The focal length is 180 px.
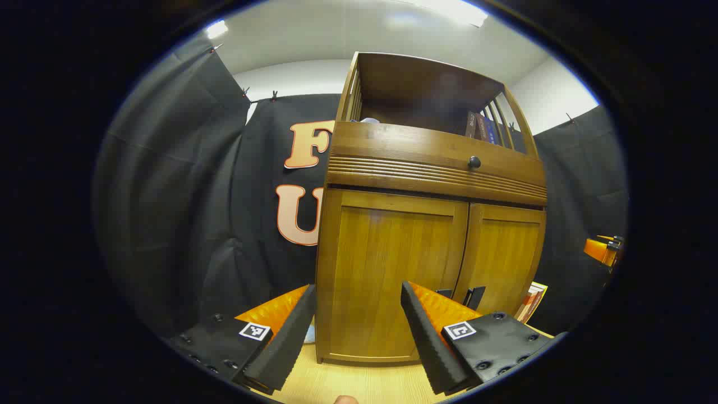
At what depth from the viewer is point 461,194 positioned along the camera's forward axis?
302 mm

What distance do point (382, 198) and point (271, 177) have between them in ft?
2.490

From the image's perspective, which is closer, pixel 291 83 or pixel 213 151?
pixel 213 151

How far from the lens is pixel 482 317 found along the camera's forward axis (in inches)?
2.47

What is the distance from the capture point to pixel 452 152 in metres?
0.313

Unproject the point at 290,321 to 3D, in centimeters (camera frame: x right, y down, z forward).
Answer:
(-3.9, 7.7, 7.9)

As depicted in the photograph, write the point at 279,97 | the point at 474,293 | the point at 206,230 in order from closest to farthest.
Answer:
the point at 474,293 < the point at 206,230 < the point at 279,97

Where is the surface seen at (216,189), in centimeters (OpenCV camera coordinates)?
(-69.1, -8.6, 67.6)

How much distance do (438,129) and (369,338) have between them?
38.87 inches

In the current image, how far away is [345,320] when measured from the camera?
0.304m

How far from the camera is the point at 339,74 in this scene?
38.56 inches

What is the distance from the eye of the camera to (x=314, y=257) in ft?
2.830

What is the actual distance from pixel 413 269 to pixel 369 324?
0.169m

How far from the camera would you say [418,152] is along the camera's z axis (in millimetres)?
317

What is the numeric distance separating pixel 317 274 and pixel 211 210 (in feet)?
2.340

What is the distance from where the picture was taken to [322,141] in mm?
868

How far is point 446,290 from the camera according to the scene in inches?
11.26

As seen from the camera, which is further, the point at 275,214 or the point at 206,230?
the point at 275,214

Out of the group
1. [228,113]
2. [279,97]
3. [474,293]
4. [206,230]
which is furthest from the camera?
[279,97]

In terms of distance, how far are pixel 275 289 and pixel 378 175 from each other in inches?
38.28

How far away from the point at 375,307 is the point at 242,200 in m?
0.854

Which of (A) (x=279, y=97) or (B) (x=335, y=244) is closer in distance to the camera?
(B) (x=335, y=244)

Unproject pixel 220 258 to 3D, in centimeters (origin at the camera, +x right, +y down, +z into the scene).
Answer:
(-67.4, 30.1, 65.2)
